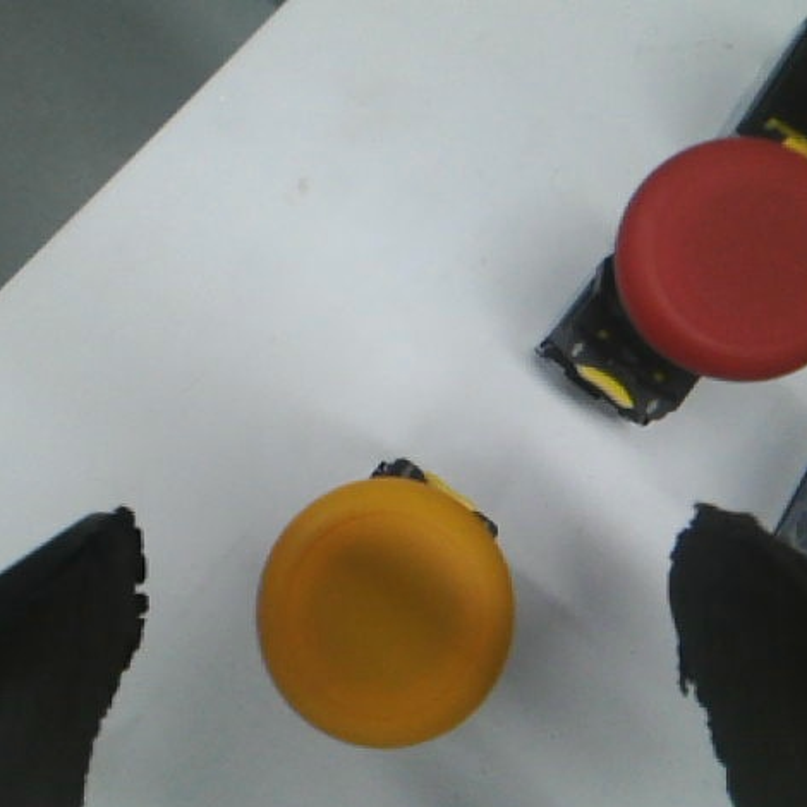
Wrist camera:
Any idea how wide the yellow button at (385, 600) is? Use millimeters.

~38 millimeters.

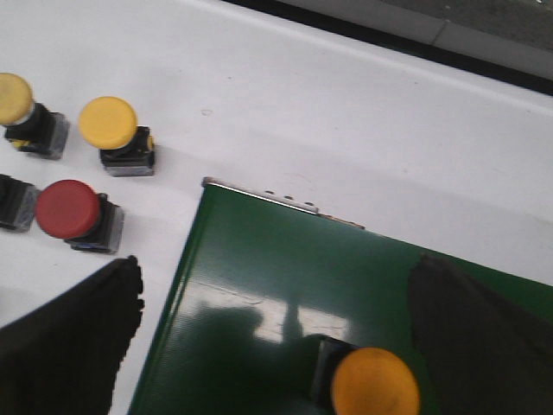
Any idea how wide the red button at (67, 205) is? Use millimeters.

~37 millimeters.

